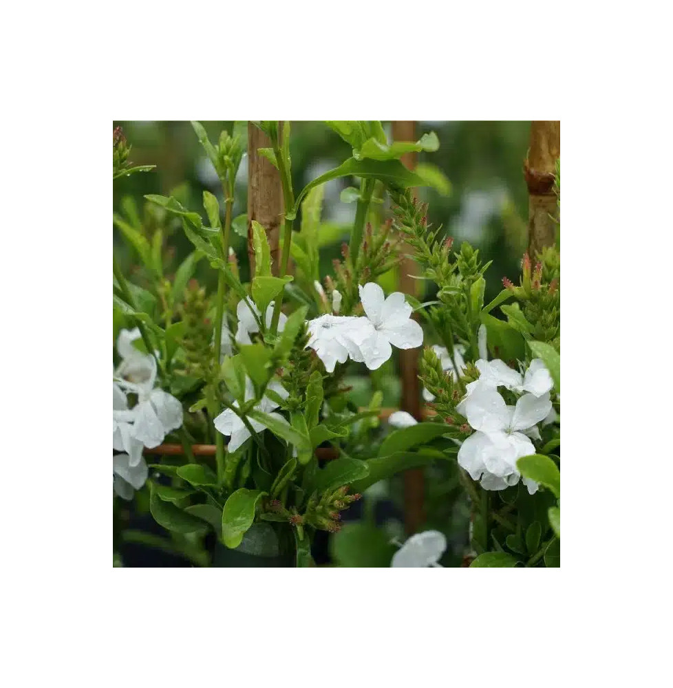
Any idea how wide the bud cluster seen at x=540, y=294 is in mm? Just the number. Answer: 19
I'd like the distance from the camera to the bamboo stake seen at x=409, y=362. (in mm) Just the number. Answer: 535
The flower cluster seen at x=138, y=417 — how long is it in mm? Just the number. Answer: 65
How far away does the plant stem seen at x=286, y=232 sit from the point where this was shot in mm? Just the number. Answer: 385
